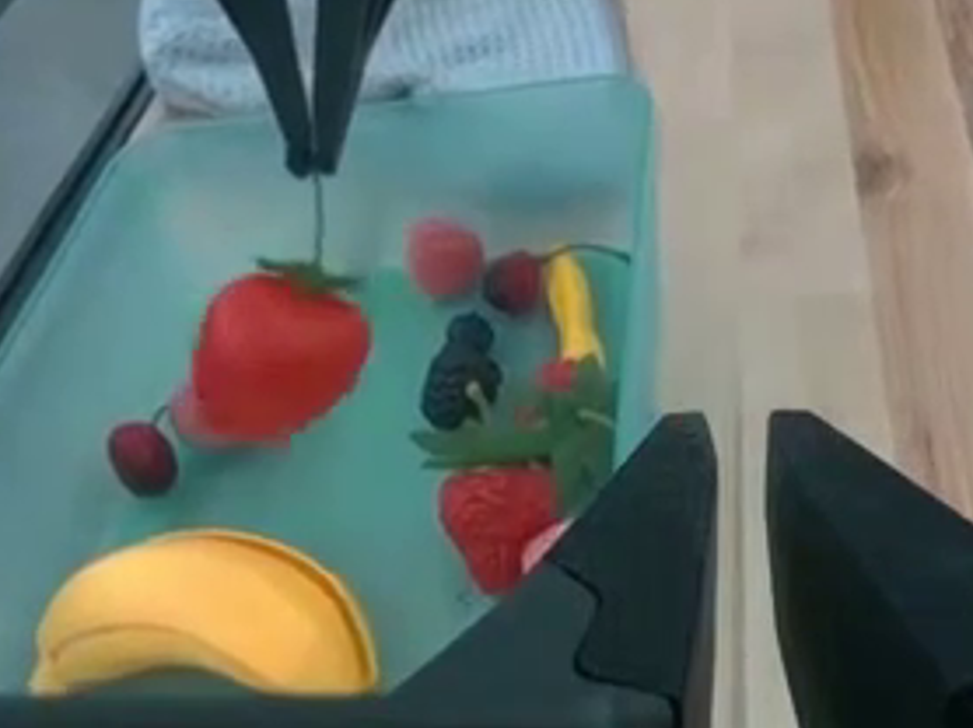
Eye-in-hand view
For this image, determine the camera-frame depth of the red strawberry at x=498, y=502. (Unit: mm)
255 mm.
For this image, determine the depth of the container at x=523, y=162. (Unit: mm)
401 mm.
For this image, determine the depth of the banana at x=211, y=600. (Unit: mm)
292 mm.
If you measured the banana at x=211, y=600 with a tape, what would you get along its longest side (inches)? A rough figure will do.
3 in.
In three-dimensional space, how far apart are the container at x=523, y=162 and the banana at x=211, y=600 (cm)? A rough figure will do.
18 cm.
